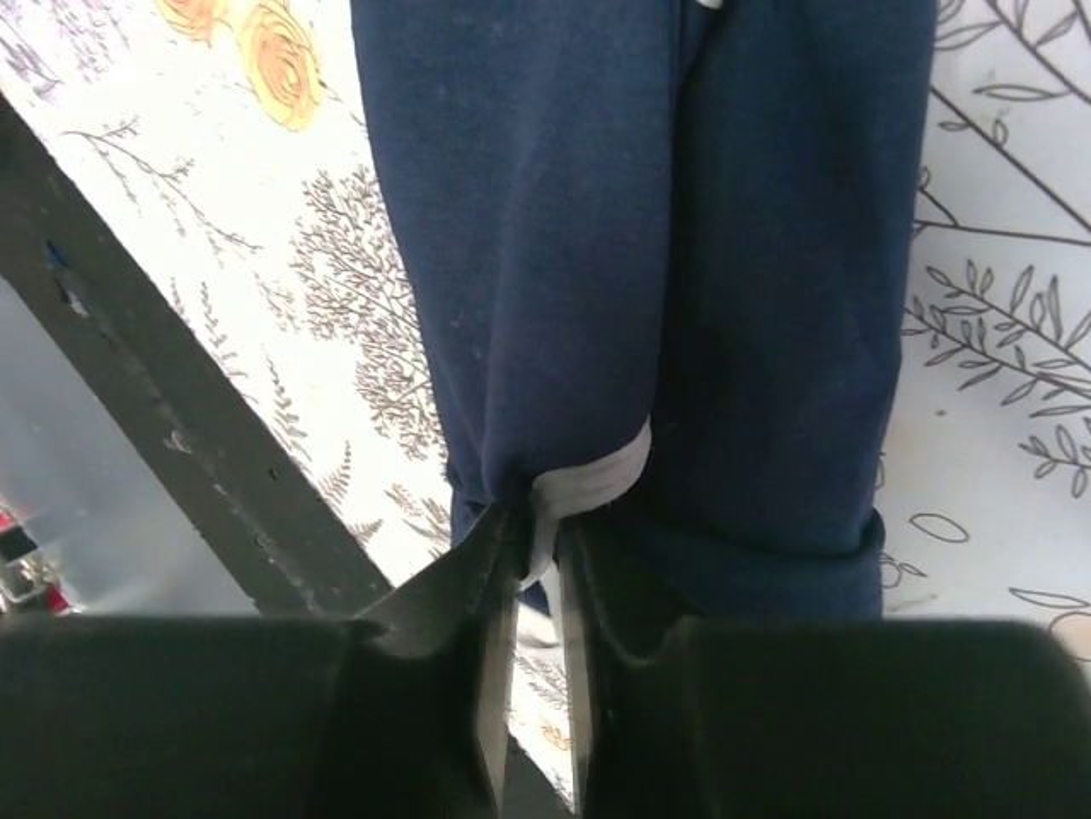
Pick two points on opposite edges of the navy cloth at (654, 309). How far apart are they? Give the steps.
Physical size ≈ 8.0 cm
Edges: (418, 309), (900, 309)
Size in the image = 900 - 418 = 482 px
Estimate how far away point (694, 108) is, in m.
0.09
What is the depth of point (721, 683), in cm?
3.3
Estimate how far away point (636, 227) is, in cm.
9.3
